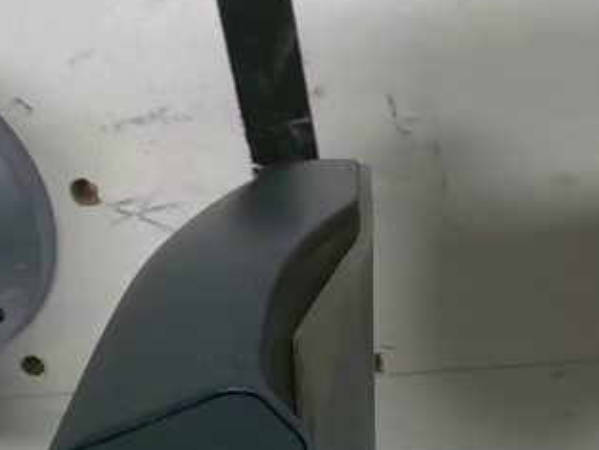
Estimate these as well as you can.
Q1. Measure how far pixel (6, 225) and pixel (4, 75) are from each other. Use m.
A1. About 0.042 m, straight-line.

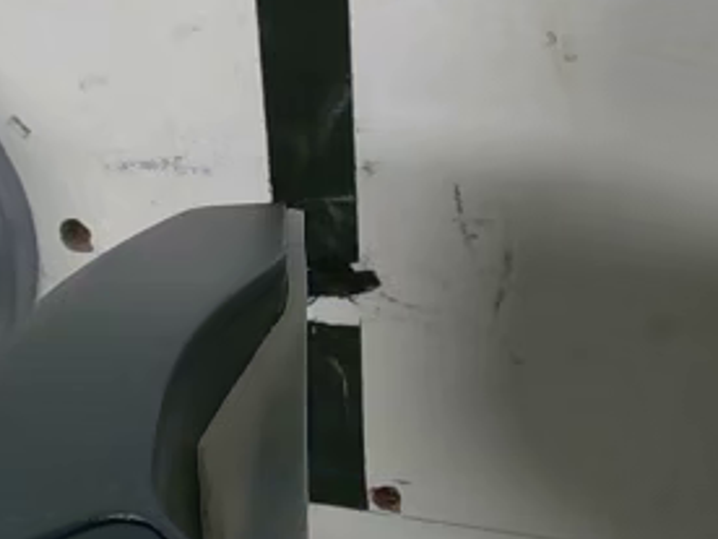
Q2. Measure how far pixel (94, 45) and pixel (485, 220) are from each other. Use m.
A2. About 0.095 m, straight-line.

